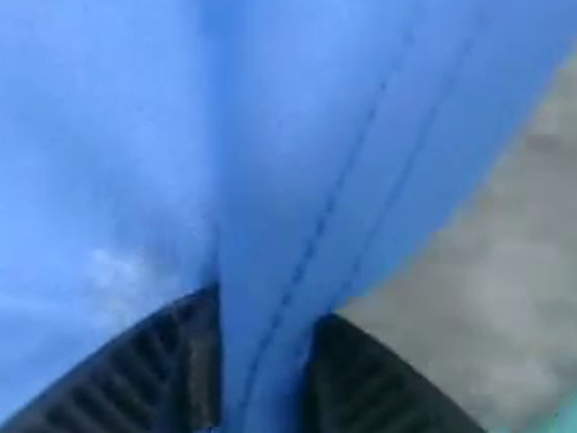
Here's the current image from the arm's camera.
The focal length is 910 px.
point (141, 218) distance from viewpoint (centimetres): 13
point (470, 244) distance from viewpoint (centimetres): 14
point (181, 114) distance from viewpoint (centimetres): 13
